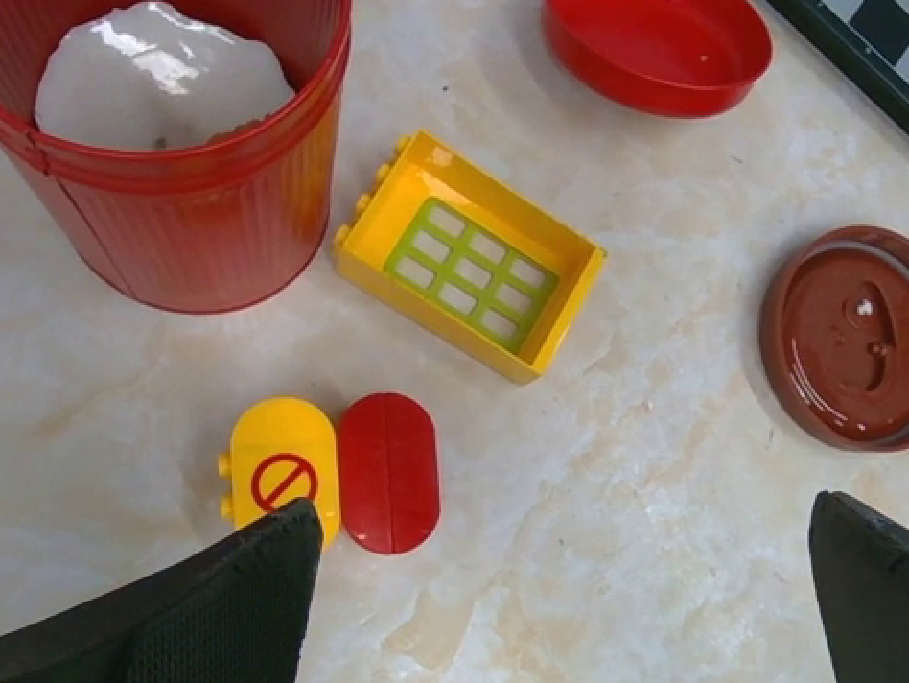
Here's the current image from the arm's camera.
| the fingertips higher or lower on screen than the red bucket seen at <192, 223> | Lower. |
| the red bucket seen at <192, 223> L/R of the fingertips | Left. |
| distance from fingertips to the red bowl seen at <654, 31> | 337 millimetres. |
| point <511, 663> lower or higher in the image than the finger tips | Lower. |
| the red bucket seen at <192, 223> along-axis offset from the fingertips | 114 millimetres. |
